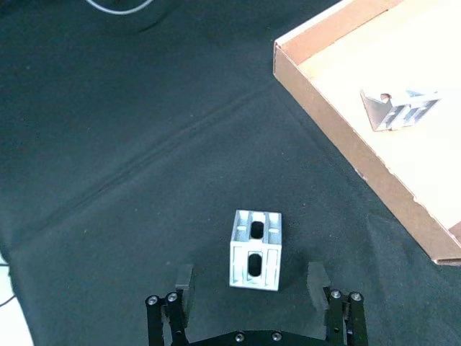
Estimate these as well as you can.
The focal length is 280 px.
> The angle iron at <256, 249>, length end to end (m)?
about 0.055m
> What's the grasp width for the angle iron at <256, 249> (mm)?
about 34mm
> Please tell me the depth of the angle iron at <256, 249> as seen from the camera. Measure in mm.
about 186mm
